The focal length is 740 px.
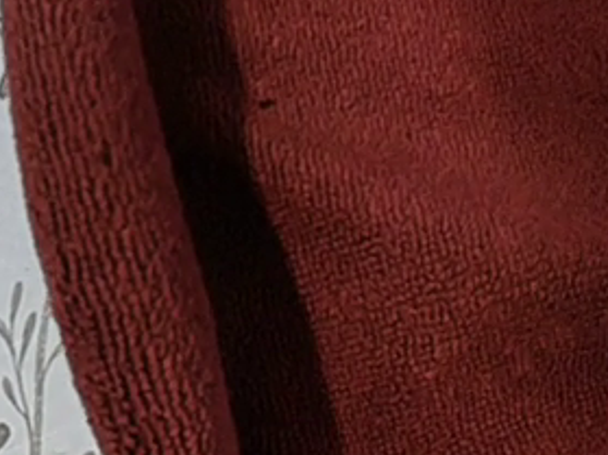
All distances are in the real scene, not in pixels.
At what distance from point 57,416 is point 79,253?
0.123 ft

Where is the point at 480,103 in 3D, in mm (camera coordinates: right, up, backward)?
(28, 19, -114)

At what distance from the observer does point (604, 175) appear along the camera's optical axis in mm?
110

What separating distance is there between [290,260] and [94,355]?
1.30 inches

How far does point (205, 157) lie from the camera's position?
11.1cm

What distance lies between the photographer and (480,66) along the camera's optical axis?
11.6 cm

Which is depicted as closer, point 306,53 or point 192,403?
point 192,403

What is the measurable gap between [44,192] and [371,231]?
4.6 cm

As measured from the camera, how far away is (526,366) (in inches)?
4.05

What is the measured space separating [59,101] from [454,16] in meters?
0.065

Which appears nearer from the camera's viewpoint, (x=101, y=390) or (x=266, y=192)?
(x=101, y=390)

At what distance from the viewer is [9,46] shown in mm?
95

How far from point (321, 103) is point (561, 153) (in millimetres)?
39

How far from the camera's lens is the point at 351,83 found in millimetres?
115

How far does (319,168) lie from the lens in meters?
0.111

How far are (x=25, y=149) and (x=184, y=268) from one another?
0.087 ft

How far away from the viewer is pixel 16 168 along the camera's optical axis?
0.395 ft

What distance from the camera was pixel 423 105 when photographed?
11.4cm

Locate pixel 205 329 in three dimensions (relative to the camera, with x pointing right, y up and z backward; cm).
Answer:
(-1.2, -1.3, -9.3)

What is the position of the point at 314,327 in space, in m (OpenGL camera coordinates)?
(0.002, -0.014, -0.106)
